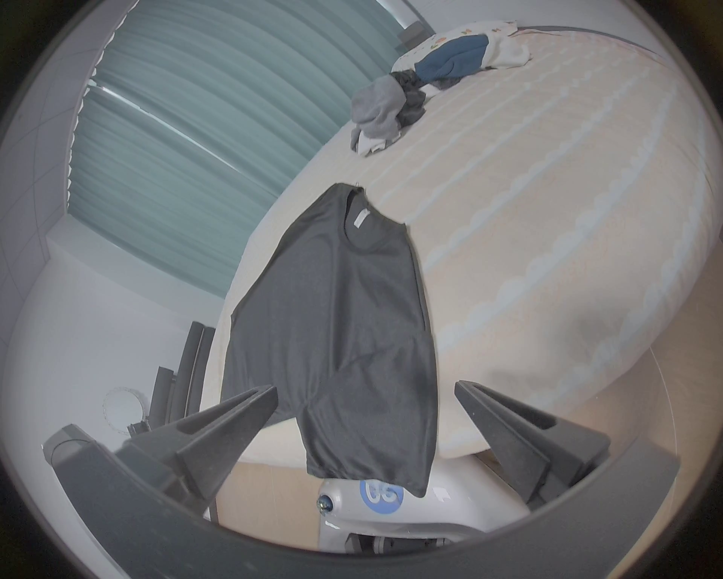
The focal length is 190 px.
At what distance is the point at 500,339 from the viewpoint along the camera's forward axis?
0.119 metres

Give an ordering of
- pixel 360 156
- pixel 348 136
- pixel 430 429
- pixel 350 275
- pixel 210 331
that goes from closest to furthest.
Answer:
pixel 430 429 → pixel 350 275 → pixel 360 156 → pixel 348 136 → pixel 210 331

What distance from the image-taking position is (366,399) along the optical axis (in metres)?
0.162

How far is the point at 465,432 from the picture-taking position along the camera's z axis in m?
0.111

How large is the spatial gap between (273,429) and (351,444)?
0.161 metres

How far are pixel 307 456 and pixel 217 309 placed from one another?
8.860 ft

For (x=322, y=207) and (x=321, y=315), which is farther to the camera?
(x=322, y=207)

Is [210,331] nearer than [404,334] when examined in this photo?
No

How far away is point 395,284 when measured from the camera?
203 millimetres

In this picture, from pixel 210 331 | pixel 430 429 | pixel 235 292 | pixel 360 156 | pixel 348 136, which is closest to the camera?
pixel 430 429

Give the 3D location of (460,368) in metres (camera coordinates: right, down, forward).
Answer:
(0.074, 0.059, 0.131)

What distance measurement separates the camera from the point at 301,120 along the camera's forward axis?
1.080 m

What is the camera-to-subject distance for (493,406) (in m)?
0.060

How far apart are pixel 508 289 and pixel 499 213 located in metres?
0.078

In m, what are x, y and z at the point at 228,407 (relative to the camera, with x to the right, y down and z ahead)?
(-0.052, 0.046, 0.060)

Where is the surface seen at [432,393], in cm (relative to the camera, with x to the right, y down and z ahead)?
(5.4, 7.9, 13.4)

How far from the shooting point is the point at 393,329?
0.586 ft

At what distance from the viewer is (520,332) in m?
0.111

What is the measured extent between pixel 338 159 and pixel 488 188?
611 mm

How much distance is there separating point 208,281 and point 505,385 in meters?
2.775

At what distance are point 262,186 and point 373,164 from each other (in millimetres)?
1432

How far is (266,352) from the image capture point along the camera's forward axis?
0.351 metres

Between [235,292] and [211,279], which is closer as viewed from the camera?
[235,292]
